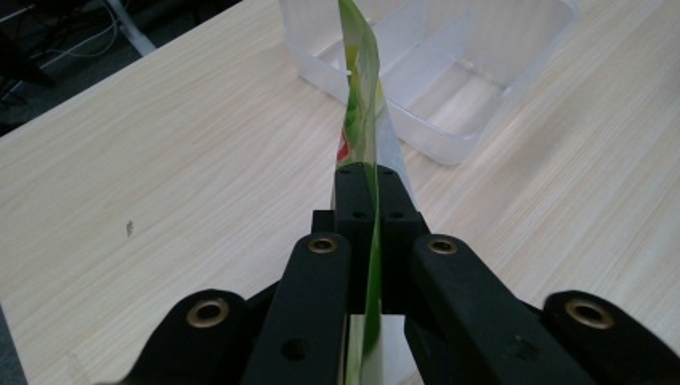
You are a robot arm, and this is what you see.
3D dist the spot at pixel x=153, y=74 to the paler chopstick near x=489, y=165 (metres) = Can't see any paler chopstick.
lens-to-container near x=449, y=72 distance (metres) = 0.374
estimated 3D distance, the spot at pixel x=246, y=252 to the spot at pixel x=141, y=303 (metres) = 0.090
